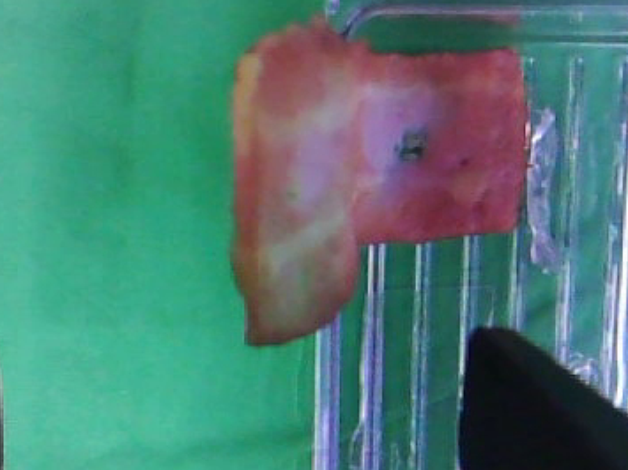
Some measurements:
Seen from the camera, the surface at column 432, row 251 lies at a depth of 0.212 meters.
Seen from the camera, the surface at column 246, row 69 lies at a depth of 0.112 meters.
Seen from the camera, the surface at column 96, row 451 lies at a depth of 0.215 meters.
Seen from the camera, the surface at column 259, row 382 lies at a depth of 0.215 meters.
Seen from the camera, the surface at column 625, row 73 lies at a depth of 0.208 meters.
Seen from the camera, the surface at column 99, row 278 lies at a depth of 0.206 meters.
